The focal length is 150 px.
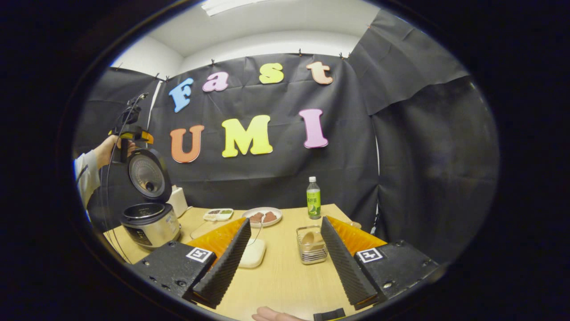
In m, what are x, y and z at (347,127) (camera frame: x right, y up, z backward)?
(0.431, 0.282, -0.886)

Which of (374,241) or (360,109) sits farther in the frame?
(360,109)

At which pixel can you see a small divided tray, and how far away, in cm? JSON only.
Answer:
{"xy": [217, 215], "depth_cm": 66.3}

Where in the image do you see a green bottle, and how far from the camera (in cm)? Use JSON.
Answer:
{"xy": [313, 198], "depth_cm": 59.5}

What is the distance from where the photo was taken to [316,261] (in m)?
0.289

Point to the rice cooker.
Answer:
(150, 225)

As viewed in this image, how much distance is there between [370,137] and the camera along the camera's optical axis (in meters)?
0.855

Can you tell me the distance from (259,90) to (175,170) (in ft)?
2.992

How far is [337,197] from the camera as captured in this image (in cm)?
89.4

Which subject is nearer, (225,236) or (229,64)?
(225,236)

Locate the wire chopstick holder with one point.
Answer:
(311, 252)

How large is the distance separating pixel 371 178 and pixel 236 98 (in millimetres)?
1157

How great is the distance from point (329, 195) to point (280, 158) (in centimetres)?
42.4

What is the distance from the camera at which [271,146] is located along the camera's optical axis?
3.025 feet

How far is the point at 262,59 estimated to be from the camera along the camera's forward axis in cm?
88.2

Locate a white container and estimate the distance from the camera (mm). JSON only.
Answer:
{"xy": [254, 258], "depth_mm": 290}

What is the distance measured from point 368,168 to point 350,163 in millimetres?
145

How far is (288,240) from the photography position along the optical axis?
1.428ft

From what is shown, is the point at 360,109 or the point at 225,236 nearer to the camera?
the point at 225,236

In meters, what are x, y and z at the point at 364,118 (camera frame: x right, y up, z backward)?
(0.574, 0.362, -0.861)

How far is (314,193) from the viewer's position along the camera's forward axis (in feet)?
1.950

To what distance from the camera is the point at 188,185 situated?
0.857 metres
